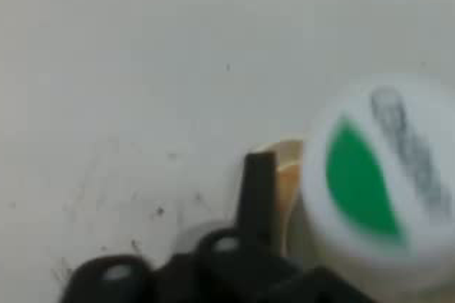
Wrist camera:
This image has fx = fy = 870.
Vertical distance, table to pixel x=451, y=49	0.0 cm
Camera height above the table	32.9 cm
